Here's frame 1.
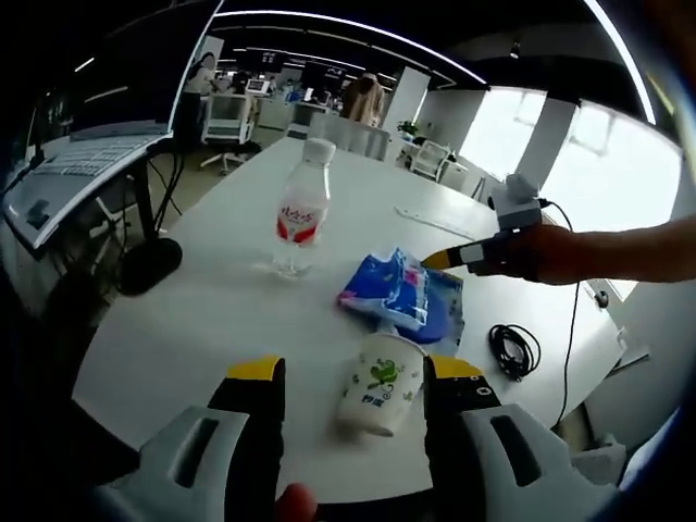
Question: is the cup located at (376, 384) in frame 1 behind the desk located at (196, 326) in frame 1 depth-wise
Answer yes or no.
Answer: No.

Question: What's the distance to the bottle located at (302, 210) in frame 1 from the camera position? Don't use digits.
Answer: Twenty-three centimetres.

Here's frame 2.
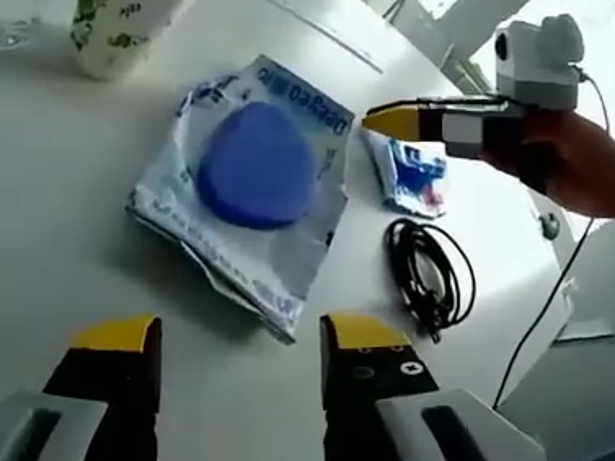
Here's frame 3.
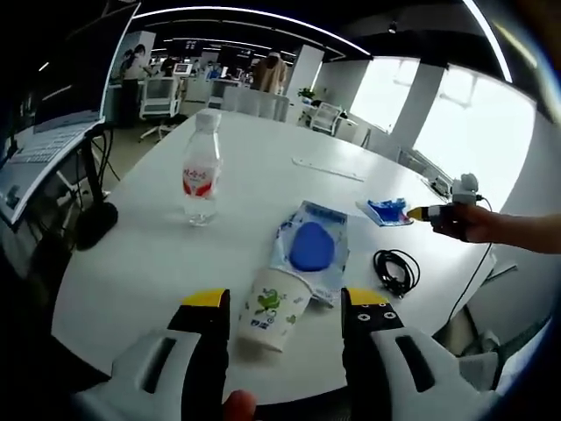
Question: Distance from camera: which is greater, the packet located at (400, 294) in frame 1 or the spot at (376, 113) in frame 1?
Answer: The spot at (376, 113) in frame 1.

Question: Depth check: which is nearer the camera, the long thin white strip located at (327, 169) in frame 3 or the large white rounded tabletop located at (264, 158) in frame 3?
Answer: The large white rounded tabletop.

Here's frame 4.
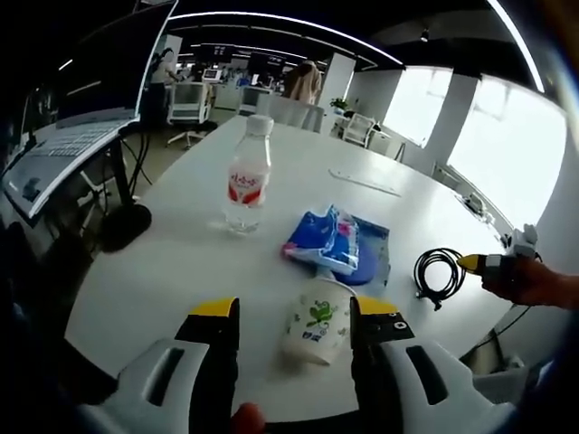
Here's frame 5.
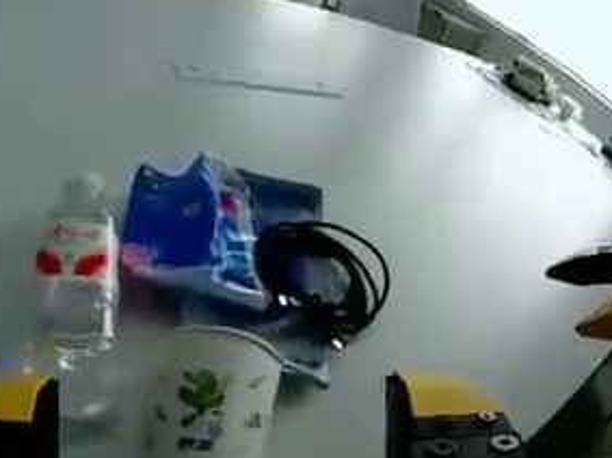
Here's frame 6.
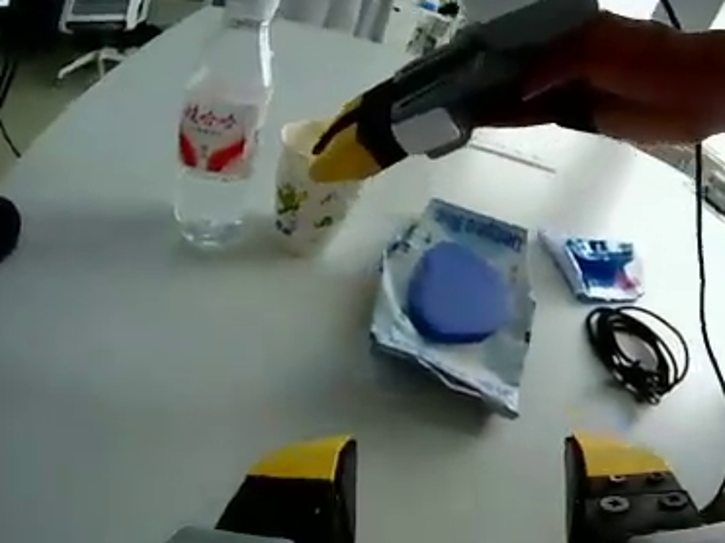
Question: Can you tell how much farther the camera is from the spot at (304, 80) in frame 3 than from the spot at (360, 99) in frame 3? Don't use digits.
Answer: One hundred twenty-five centimetres.

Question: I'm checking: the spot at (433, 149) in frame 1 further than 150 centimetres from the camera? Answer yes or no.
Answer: Yes.

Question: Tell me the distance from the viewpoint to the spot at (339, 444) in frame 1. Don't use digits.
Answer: Fifteen centimetres.

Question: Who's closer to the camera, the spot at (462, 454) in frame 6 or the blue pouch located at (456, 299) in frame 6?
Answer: The spot at (462, 454) in frame 6.

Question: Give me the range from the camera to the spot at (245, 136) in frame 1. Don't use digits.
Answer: Two hundred eight centimetres.

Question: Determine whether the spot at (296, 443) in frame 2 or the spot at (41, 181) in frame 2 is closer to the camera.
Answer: The spot at (41, 181) in frame 2.

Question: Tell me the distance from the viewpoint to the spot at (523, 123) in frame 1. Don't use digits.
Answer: Two hundred forty-one centimetres.

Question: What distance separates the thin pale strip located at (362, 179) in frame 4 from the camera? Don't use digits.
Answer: Sixty-three centimetres.

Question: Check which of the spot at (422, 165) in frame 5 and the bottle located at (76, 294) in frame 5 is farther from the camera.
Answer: The spot at (422, 165) in frame 5.

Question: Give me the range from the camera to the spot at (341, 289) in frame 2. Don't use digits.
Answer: Twenty-three centimetres.

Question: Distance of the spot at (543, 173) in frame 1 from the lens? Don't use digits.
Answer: Two hundred ten centimetres.

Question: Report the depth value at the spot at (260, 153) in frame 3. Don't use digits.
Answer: Fifty-seven centimetres.

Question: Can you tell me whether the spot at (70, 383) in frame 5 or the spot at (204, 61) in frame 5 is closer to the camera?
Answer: The spot at (70, 383) in frame 5.

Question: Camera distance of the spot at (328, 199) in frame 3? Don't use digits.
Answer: Forty-six centimetres.

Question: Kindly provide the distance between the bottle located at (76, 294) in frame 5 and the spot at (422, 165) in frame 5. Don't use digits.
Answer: Fifty-four centimetres.

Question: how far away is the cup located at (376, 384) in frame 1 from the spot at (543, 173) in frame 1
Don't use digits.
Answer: Three hundred thirty-six centimetres.

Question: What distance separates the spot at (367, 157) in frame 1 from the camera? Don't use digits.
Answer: One hundred four centimetres.

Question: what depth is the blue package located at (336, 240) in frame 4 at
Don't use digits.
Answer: Twenty-nine centimetres.

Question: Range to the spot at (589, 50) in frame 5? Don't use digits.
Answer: Two hundred sixteen centimetres.

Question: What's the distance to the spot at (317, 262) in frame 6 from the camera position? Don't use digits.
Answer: Thirty centimetres.

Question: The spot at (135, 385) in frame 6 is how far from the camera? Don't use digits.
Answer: Nineteen centimetres.

